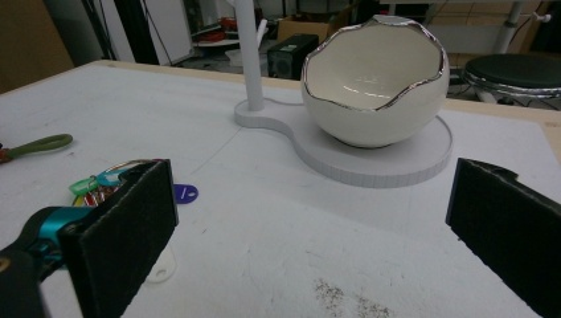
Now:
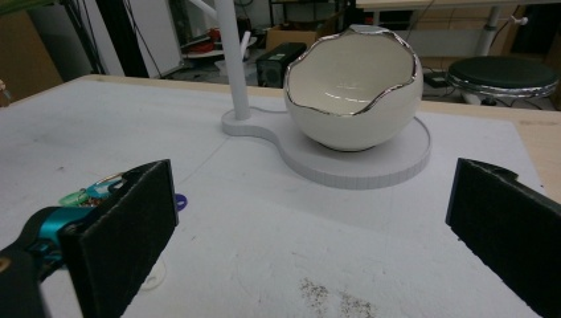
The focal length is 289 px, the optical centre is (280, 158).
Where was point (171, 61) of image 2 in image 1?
[181, 49]
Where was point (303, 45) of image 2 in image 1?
[316, 37]
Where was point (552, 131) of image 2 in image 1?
out of view
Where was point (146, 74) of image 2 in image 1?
[156, 62]
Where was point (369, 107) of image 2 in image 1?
[392, 103]
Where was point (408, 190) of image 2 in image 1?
[427, 190]
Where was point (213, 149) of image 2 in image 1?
[225, 140]
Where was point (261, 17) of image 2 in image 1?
[273, 7]
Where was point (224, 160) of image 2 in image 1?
[236, 152]
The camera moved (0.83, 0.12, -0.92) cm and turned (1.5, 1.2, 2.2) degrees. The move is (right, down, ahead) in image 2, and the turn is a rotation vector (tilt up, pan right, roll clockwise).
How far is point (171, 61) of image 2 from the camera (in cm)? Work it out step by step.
In image 1: (181, 49)
Lens distortion: small
Without the rotation = (181, 49) rotated by (-1.5, -1.2, -2.2) degrees = (171, 61)
Disparity in x = 171 - 171 = 0 px, too small to triangulate
Depth ≈ 241.1 cm
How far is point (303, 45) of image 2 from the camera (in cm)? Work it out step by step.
In image 1: (316, 37)
Lens distortion: small
Without the rotation = (316, 37) rotated by (-1.5, -1.2, -2.2) degrees = (305, 45)
Disparity in x = 305 - 303 = 2 px, too small to triangulate
Depth ≈ 183.2 cm
